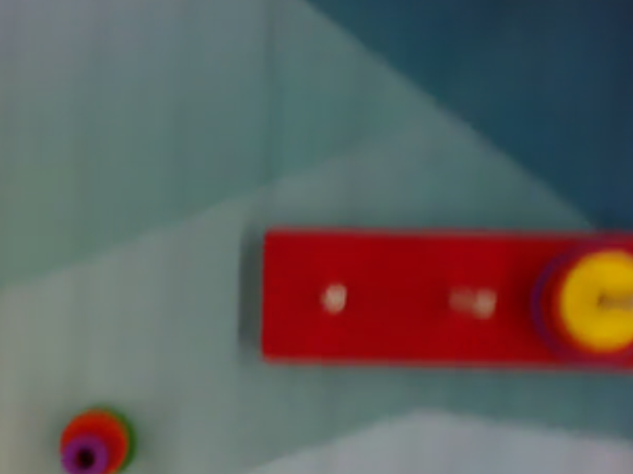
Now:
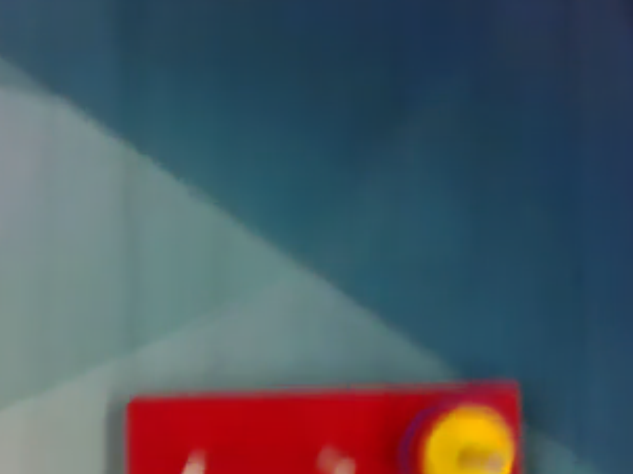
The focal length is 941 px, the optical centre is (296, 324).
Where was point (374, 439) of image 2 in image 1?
[508, 283]
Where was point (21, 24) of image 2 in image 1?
out of view
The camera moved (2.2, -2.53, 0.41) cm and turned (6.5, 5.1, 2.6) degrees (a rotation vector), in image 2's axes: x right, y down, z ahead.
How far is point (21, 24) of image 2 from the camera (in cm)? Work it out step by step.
In image 1: out of view, so can't triangulate
Depth ≈ 43.3 cm
